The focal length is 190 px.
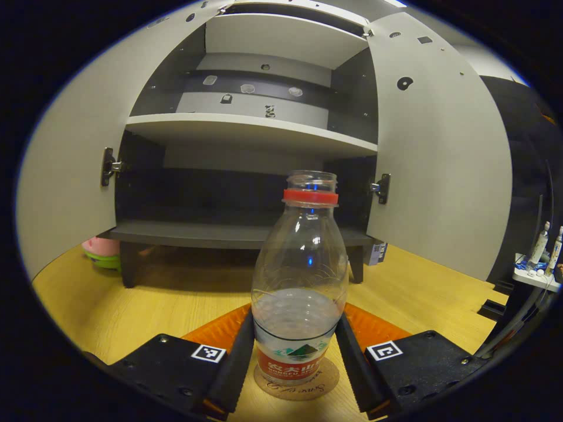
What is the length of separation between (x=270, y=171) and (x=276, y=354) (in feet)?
1.566

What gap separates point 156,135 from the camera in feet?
0.938

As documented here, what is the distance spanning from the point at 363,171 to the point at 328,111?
342 mm

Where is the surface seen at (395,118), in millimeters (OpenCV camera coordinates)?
(211, -202, 266)

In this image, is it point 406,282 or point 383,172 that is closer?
point 383,172

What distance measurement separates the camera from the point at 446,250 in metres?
0.177

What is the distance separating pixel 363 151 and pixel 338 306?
1.090ft

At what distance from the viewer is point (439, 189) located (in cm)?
19.5

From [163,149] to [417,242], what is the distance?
1.984ft

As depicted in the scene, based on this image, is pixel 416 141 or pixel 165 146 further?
pixel 165 146

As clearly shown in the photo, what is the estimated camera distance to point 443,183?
18.9 centimetres

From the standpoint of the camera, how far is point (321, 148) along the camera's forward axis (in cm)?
36.9

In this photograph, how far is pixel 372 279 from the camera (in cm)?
42.9

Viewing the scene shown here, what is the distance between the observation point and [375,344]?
0.225 ft

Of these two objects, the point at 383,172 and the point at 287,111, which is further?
the point at 287,111

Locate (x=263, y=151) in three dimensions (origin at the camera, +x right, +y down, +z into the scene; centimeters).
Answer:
(-5.1, -18.0, 47.5)

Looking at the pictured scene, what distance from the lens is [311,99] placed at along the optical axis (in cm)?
52.1
